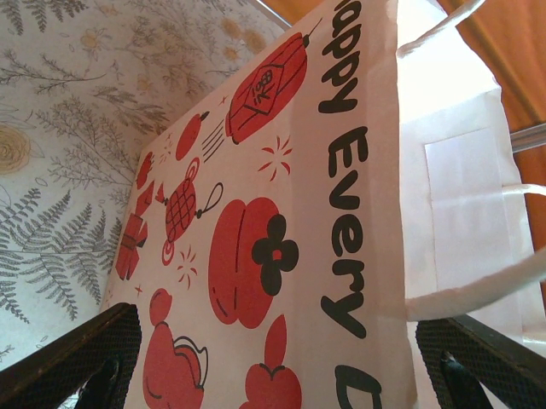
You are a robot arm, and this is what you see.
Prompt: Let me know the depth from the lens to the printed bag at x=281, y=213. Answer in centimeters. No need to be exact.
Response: 13 centimeters.

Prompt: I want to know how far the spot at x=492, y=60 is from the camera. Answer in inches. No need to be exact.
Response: 23 inches.

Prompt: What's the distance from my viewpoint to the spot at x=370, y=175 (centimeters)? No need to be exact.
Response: 10 centimeters.

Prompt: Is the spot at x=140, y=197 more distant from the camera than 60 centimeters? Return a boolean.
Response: False

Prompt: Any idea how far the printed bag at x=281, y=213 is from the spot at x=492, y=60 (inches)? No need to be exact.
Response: 26 inches.

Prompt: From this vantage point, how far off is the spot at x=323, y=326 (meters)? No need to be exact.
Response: 0.10 meters.

